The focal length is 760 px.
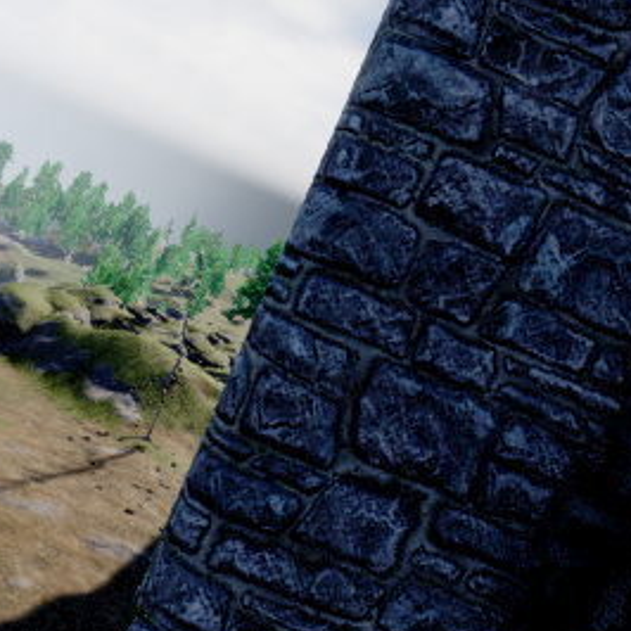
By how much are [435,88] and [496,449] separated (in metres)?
2.81

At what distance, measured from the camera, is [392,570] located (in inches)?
235

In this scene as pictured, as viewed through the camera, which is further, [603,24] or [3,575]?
[3,575]

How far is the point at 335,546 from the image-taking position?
6.00m

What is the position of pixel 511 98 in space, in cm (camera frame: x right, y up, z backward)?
(151, 165, -558)

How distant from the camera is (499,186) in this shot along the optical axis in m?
5.65

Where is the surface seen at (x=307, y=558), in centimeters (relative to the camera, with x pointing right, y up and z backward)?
(-3, -188, -602)

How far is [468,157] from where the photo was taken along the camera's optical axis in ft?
18.5

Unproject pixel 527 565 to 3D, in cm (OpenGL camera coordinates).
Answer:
(169, -195, -591)

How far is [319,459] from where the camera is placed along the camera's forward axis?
594 centimetres

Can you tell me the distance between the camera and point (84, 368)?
127 feet

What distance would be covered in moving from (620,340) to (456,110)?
2.17m

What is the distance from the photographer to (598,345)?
18.7 feet

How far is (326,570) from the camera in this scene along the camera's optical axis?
237 inches

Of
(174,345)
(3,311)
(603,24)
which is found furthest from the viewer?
(174,345)

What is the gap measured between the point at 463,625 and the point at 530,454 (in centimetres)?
145

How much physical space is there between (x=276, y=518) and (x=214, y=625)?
97cm

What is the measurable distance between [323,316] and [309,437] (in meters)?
0.94

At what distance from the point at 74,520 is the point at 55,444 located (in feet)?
23.3

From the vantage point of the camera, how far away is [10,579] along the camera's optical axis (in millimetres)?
19243

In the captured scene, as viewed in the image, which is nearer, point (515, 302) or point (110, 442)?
point (515, 302)

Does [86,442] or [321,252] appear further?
[86,442]

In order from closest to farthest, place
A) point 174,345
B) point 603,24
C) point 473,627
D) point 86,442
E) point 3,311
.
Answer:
point 603,24 → point 473,627 → point 86,442 → point 3,311 → point 174,345
